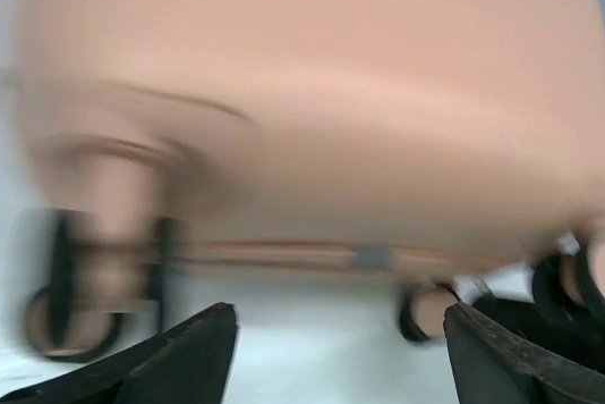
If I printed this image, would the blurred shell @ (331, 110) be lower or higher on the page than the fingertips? higher
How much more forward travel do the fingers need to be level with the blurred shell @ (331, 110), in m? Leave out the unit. 0.083
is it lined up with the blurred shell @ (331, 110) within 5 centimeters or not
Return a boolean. true
